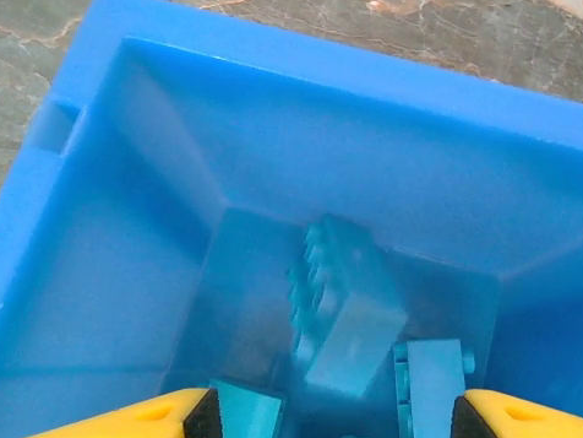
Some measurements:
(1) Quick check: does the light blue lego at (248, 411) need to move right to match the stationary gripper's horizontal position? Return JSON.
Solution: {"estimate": true}
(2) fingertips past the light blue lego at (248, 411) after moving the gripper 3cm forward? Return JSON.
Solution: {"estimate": false}
